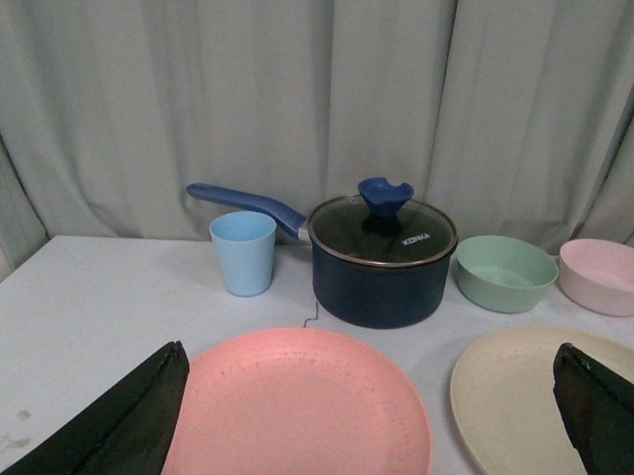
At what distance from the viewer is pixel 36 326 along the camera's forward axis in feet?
1.65

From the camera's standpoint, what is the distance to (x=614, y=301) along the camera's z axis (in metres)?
0.52

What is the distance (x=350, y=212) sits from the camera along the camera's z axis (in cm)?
54.2

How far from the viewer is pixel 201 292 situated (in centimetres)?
56.2

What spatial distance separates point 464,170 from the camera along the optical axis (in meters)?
0.57

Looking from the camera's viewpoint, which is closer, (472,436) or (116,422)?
(116,422)

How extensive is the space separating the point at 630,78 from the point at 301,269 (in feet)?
1.45

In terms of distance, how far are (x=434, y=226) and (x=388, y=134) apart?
12.6cm

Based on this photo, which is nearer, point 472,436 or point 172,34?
point 472,436

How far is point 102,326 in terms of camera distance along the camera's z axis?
1.660 ft

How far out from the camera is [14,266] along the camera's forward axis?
0.60m

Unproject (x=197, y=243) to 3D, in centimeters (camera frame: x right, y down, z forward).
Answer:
(-17.6, 0.9, 66.7)

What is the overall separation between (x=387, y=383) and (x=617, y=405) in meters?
0.34

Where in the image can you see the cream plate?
(524, 408)

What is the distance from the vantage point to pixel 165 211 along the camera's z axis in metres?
0.62

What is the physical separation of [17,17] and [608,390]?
2.012 ft

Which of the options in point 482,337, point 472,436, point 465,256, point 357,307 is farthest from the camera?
point 465,256

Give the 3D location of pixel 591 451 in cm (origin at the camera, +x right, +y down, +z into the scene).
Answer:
(5.4, 4.2, 8.5)

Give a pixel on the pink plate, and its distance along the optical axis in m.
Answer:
[298,425], 0.384 m
